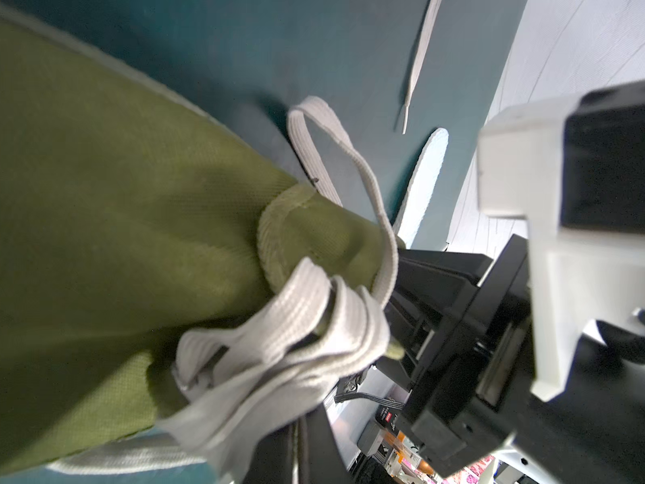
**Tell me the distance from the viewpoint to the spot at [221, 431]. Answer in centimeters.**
around 7.5 centimeters

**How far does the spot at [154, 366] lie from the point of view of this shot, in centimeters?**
around 9.5 centimeters

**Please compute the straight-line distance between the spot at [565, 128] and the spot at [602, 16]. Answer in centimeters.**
around 53.2 centimeters

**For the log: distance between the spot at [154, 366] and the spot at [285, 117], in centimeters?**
around 11.5 centimeters

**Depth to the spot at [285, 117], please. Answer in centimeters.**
around 13.1 centimeters

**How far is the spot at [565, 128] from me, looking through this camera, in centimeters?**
around 7.5 centimeters

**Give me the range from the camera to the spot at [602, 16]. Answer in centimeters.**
around 40.8 centimeters

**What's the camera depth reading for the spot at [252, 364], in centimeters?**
around 7.8 centimeters

